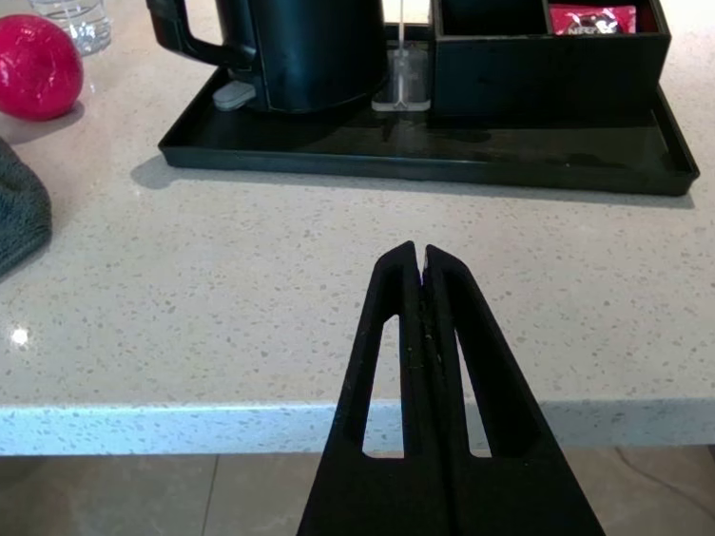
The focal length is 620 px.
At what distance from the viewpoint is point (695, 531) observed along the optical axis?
106.5cm

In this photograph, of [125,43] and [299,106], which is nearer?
[299,106]

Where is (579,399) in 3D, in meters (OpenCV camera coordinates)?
(0.104, 0.061, 0.284)

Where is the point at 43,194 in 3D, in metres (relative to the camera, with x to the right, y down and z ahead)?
(-0.203, -0.048, 0.406)

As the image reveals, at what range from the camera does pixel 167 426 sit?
0.30m

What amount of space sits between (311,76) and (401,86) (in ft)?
0.24

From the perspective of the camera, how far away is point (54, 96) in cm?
49.0

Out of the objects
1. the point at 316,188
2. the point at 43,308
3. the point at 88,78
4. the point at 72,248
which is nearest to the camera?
the point at 43,308

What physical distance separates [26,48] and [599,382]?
46.0 centimetres

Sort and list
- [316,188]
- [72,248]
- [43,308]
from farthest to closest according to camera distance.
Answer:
[316,188] → [72,248] → [43,308]

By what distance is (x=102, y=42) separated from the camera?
63.2cm

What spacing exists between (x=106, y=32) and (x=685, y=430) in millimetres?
616

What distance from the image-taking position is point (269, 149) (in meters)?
0.47

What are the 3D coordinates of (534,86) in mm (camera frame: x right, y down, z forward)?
(134, -135, 468)

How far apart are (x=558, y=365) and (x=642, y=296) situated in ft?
0.24

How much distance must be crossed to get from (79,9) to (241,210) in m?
0.34

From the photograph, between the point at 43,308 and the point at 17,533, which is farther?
the point at 17,533

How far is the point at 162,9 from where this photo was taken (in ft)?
1.35

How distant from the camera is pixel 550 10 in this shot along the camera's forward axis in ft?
1.57

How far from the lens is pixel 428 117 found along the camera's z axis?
19.42 inches

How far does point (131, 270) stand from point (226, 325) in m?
0.08

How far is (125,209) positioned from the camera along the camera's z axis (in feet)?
1.38

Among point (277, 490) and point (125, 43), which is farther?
point (277, 490)
